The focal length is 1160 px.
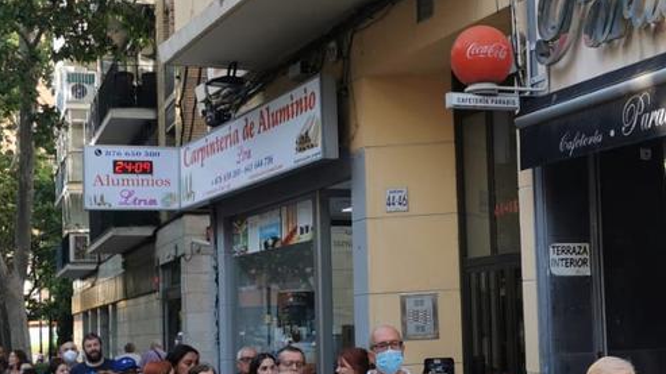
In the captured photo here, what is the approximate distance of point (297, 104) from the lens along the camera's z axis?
12.7 m

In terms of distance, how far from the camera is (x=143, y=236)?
25103 mm

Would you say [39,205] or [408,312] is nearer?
[408,312]

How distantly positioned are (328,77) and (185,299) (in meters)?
7.97

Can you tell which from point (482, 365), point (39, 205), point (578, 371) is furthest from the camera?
point (39, 205)

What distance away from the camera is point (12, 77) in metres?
20.9

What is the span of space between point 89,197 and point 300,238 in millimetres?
3006

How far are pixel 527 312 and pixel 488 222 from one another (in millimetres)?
2356

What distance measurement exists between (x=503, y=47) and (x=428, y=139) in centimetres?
279

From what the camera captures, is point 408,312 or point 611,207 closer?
point 611,207

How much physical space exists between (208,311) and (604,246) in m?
10.5

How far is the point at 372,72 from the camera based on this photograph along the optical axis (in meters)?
11.6

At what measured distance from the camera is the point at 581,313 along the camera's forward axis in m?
9.00

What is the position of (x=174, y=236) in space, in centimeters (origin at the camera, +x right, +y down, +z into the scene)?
(-268, 87, 2034)

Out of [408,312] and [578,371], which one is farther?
[408,312]

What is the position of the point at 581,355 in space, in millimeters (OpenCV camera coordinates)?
(1941, 1320, 8902)

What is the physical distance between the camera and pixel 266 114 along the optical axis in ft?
44.5

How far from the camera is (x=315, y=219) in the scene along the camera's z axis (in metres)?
13.3

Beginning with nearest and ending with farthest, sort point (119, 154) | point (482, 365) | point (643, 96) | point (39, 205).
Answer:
point (643, 96)
point (482, 365)
point (119, 154)
point (39, 205)

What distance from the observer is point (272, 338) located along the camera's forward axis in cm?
1495

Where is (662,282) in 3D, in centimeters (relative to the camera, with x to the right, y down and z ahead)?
(268, 78, 922)

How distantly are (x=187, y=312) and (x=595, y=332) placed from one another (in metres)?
10.9

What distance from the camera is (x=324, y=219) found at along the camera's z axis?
13173 mm
